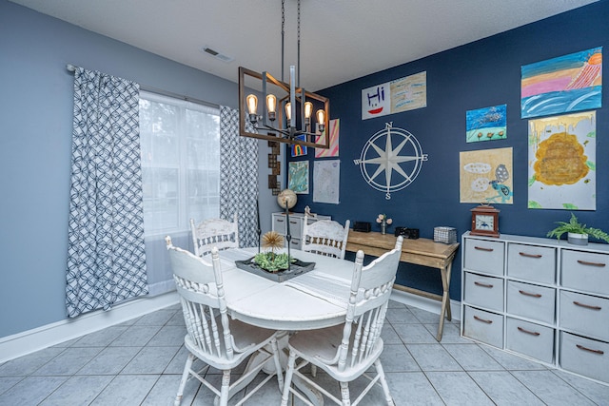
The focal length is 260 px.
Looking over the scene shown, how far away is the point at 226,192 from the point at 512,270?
9.84 ft

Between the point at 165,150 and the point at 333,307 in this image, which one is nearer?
the point at 333,307

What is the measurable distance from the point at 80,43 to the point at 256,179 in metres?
2.18

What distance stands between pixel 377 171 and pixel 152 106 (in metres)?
2.62

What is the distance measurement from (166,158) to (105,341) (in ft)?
5.97

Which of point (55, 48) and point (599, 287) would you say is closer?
point (599, 287)

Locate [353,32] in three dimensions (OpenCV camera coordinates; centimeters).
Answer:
(44, -154, 234)

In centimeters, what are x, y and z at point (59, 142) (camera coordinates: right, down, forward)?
(-210, -52, 221)

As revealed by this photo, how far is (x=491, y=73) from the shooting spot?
2410 millimetres

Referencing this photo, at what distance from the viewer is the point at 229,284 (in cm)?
157

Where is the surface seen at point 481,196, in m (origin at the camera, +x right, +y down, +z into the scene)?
(1.70, -0.06, 2.47)

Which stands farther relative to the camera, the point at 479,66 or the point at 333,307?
the point at 479,66

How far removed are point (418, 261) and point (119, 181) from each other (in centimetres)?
287

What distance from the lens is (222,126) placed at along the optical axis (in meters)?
3.26

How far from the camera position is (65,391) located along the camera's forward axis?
5.51 ft

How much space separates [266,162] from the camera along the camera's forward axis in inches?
154

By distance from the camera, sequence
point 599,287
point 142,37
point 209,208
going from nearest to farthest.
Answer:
point 599,287, point 142,37, point 209,208

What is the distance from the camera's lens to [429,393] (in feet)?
5.47

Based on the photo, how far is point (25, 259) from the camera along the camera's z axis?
208 centimetres

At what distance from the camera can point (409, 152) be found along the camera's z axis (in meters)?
2.92

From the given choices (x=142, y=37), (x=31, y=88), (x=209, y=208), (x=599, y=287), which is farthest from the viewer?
(x=209, y=208)

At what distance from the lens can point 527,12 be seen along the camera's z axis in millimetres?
2080

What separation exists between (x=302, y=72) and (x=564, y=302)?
3.26m
